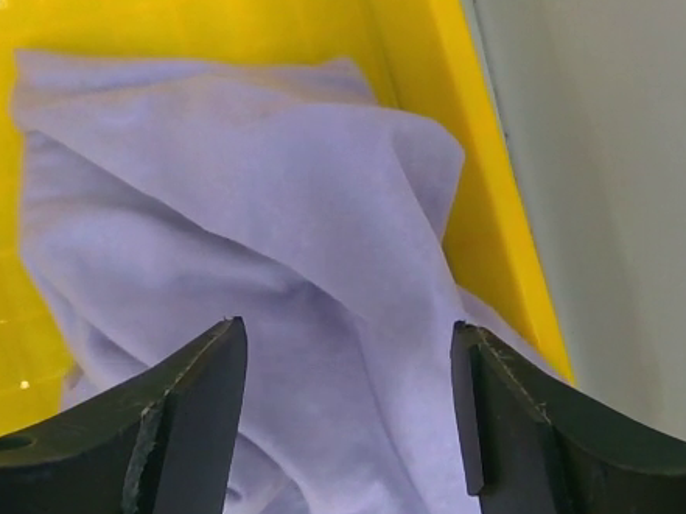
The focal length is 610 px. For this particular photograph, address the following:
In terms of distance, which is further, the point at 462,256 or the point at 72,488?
the point at 462,256

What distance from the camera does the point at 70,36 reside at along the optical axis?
25.4 cm

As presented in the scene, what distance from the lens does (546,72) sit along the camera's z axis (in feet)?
0.915

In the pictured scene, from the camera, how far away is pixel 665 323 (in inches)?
9.72

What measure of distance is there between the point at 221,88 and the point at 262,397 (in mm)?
100

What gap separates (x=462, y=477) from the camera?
0.194 m

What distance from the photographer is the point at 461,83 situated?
217mm

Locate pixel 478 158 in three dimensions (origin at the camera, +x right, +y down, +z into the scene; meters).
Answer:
(0.049, -0.035, 0.218)

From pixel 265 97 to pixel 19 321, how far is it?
0.143m

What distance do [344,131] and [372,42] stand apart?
0.114m

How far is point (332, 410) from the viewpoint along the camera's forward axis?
19.3 cm

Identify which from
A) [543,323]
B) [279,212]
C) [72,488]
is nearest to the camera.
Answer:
[72,488]

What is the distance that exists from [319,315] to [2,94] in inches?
6.43

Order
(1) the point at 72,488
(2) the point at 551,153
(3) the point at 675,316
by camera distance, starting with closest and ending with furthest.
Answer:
(1) the point at 72,488 < (3) the point at 675,316 < (2) the point at 551,153

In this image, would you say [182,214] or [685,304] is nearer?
[182,214]

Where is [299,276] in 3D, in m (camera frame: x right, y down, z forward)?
(-0.014, 0.006, 0.198)

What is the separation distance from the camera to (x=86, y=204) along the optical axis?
210mm

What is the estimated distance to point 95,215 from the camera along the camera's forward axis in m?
0.206

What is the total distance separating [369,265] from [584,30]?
0.489 ft

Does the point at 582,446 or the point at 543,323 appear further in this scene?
the point at 543,323

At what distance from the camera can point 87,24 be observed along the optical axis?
0.255 metres

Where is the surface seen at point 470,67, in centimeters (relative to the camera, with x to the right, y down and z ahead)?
(4.6, -6.8, 21.9)

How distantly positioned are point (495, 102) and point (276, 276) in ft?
0.579
